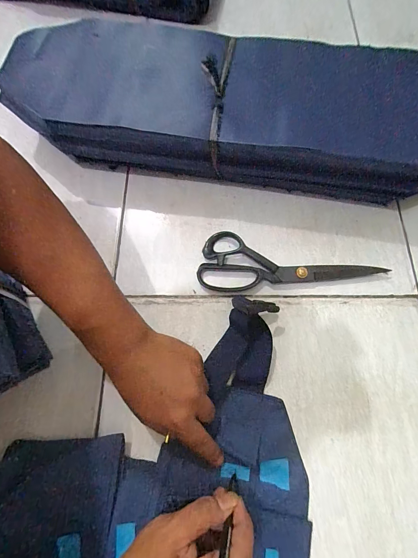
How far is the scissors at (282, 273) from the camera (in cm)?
39.4
